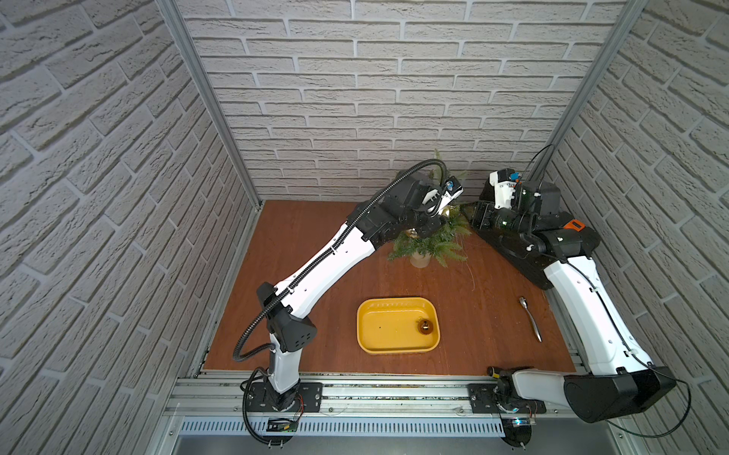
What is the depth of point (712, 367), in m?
0.549
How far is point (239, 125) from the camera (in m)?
0.982
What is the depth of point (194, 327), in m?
0.857
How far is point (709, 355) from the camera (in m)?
0.554
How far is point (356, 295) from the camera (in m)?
0.955
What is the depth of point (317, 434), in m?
0.709
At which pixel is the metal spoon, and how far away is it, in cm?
(523, 301), 92.2 cm
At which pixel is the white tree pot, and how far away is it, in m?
(417, 261), 1.003 m
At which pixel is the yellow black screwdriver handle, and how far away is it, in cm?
(495, 372), 78.0 cm
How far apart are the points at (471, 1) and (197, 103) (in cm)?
83.6
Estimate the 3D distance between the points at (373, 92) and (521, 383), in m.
0.913
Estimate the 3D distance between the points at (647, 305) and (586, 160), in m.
0.453
